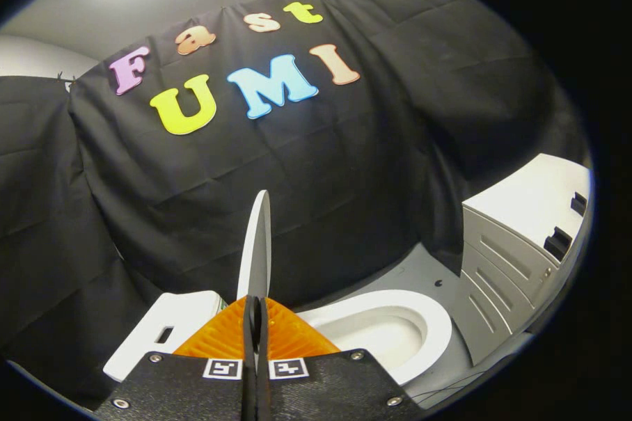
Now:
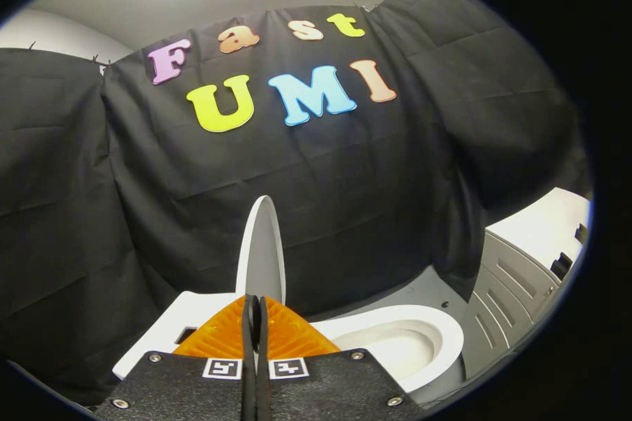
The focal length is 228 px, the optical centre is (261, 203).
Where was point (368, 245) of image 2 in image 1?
[349, 230]
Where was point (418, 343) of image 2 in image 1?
[406, 330]
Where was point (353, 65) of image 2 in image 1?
[312, 51]
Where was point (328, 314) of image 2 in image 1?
[315, 303]
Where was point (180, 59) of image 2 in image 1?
[140, 67]
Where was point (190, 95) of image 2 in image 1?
[153, 101]
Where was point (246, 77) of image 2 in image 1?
[205, 76]
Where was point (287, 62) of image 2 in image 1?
[245, 57]
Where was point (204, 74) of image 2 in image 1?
[165, 79]
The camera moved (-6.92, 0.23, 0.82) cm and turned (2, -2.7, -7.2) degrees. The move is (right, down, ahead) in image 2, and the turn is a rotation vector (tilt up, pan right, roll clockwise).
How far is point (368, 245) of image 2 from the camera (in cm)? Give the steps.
In image 1: (349, 230)
Lens distortion: too large to triangulate
Depth ≈ 99.6 cm
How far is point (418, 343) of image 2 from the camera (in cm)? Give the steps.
In image 1: (406, 330)
Lens distortion: too large to triangulate
Depth ≈ 32.3 cm
